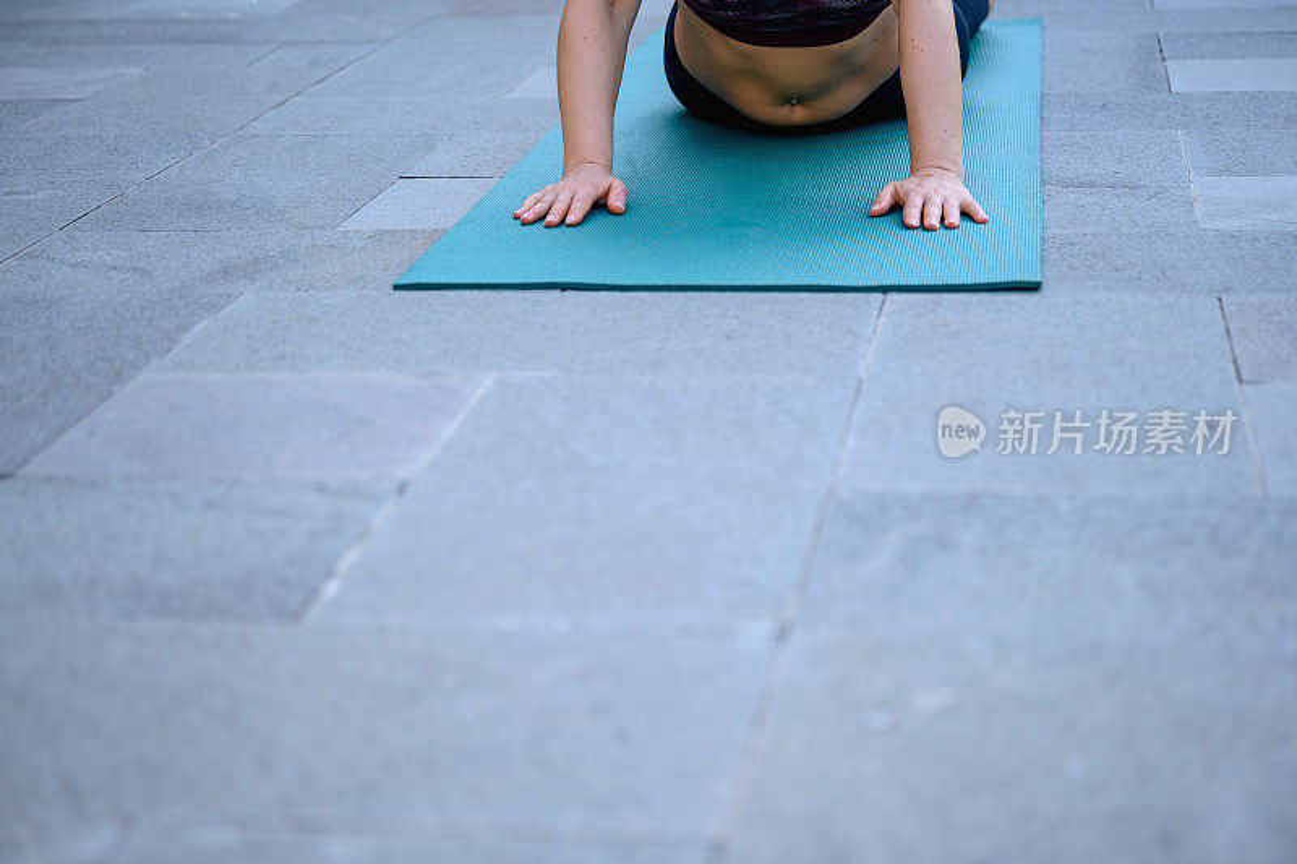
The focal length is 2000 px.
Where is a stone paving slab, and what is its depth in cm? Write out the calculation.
Pixel: (539, 334)
Edge pixels: (164, 363), (869, 329)
Size in the image = √((869 - 164)² + (363 - 329)²) = 706 px
Real size ≈ 62.4 cm
Distance = focal length · real size / size in the image = 2000 · 62.4 / 706 = 176.8 cm
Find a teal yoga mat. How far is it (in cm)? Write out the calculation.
Pixel: (770, 198)
Edge pixels: (396, 286), (1038, 164)
Size in the image = √((1038 - 396)² + (286 - 164)²) = 653 px
Real size ≈ 65.7 cm
Distance = focal length · real size / size in the image = 2000 · 65.7 / 653 = 201.2 cm
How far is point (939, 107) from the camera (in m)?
2.003
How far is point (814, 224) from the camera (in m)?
1.974
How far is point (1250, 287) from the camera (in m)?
1.785
